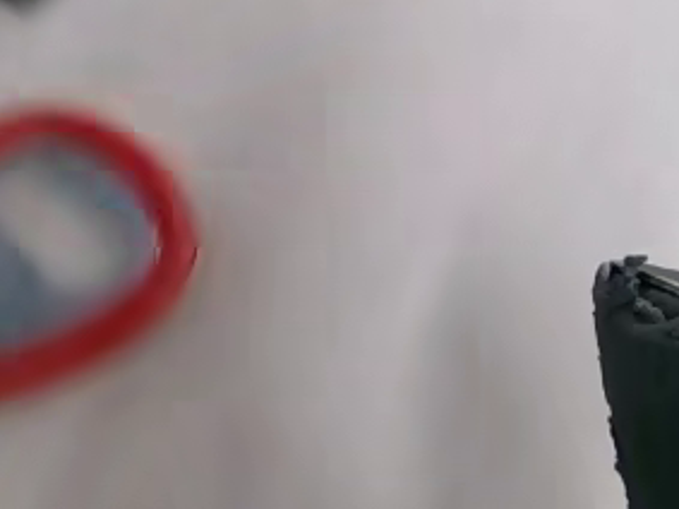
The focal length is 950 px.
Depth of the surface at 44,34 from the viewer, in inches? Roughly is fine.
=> Estimated at 6 inches.
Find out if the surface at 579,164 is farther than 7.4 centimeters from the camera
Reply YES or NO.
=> YES
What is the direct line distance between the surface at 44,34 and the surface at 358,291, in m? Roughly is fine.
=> ~0.07 meters
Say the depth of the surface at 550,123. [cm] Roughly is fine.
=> Roughly 16 centimeters from the viewpoint.
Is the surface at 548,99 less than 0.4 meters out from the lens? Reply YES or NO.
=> YES
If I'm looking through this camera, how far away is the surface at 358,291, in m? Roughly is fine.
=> Close to 0.14 meters.
